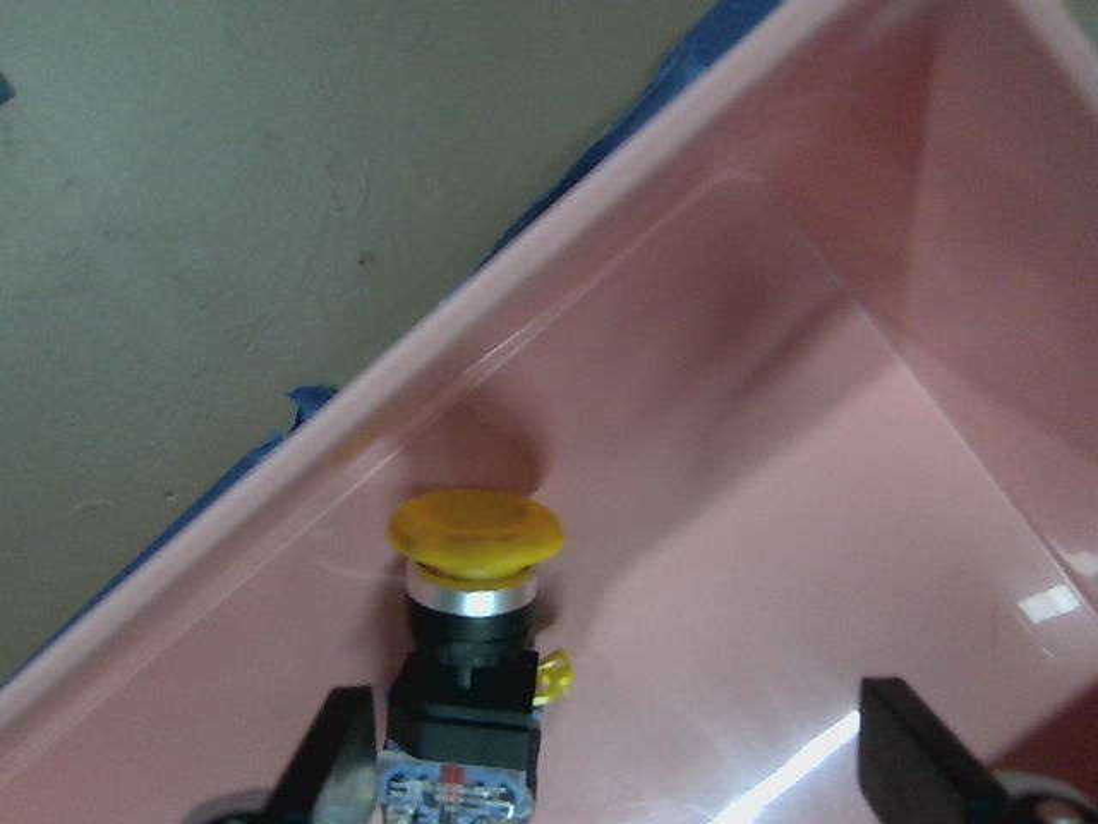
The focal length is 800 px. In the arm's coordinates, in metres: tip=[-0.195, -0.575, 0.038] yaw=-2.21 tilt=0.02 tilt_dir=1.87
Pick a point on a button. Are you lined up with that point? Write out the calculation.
Button: at (467, 653)
Spot straight below the gripper: (603, 628)
Gap right in the picture ≈ -0.030 m
Gap up in the picture ≈ 0.007 m (as if seen from straight overhead; perspective puts the point's pixel below the landing spot)
Picture right, in the arm's axes = (cos(yaw), sin(yaw)) = (cos(-2.21), sin(-2.21)) = (-0.597, -0.803)
Picture up, in the arm's axes = (-sin(yaw), cos(yaw)) = (0.803, -0.597)
Move = gap right * picture right + gap up * picture up = -0.030 * (-0.597, -0.803) + 0.007 * (0.803, -0.597) = (0.024, 0.020) m
New position = tip + move = (-0.195, -0.575) + (0.024, 0.020) = (-0.171, -0.555) m
Distance to move = sqrt(0.024^2 + 0.020^2) = 0.031 m
Lined up (within 0.02 m)? 0.031 >= 0.02, so no
